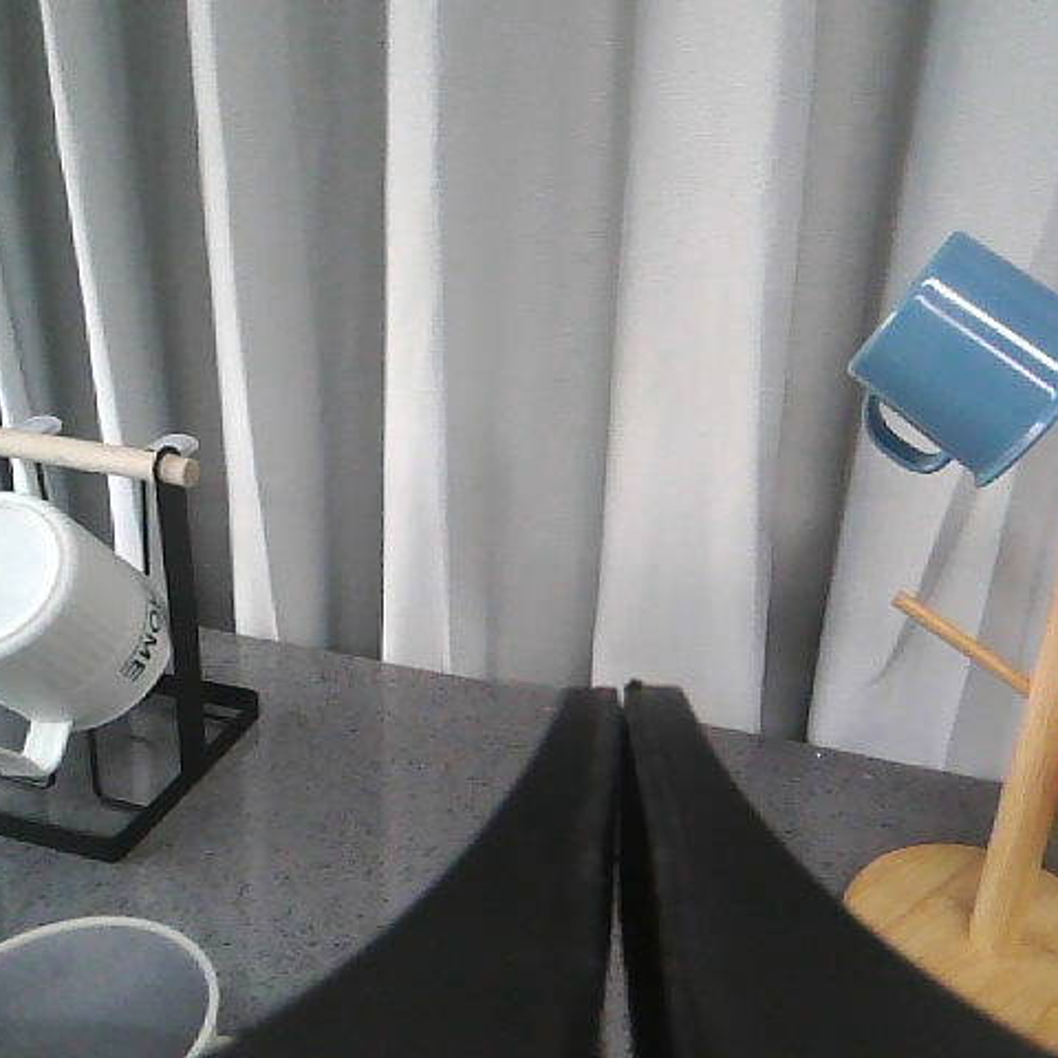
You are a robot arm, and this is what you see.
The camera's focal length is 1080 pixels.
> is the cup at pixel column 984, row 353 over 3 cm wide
yes
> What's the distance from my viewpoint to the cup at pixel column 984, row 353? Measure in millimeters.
372 mm
